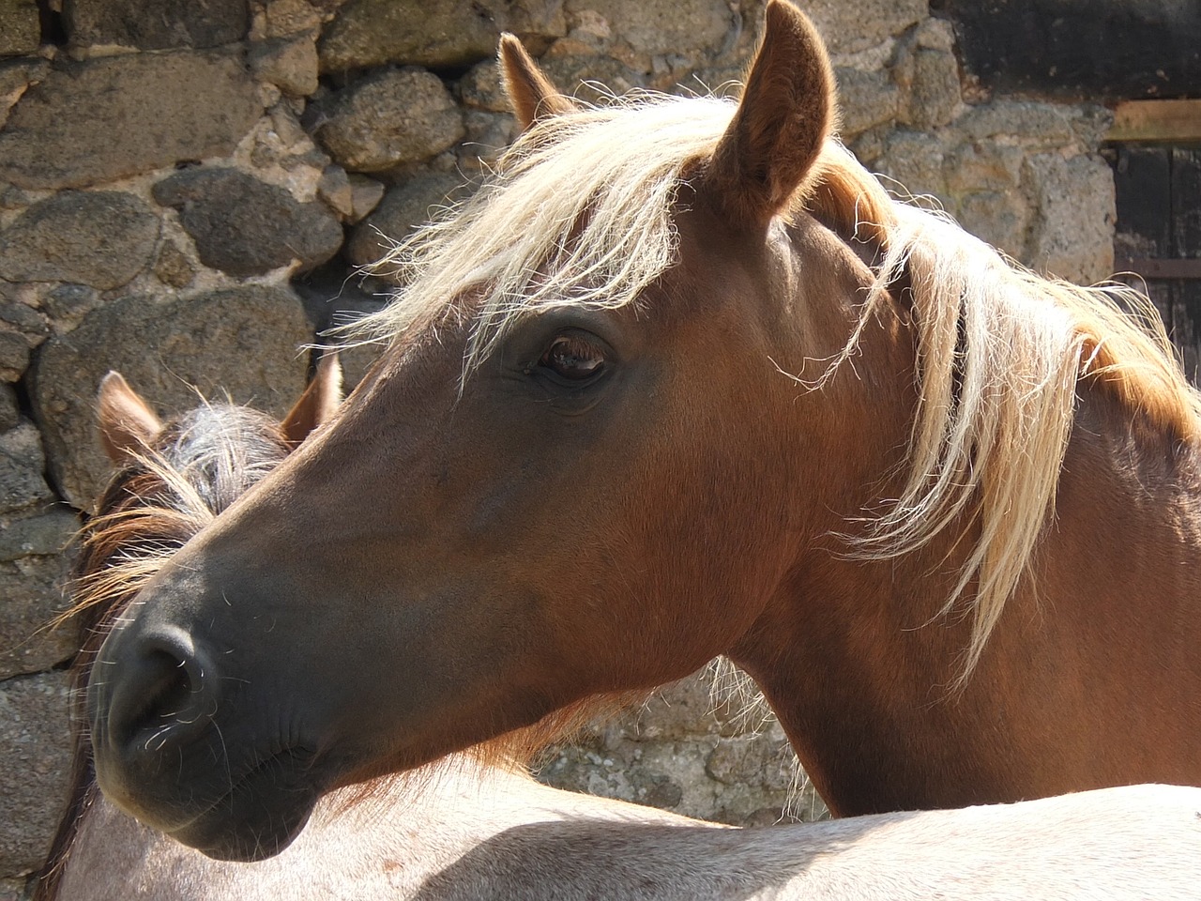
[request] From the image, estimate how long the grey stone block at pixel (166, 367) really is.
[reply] About 1.0 feet, I think.
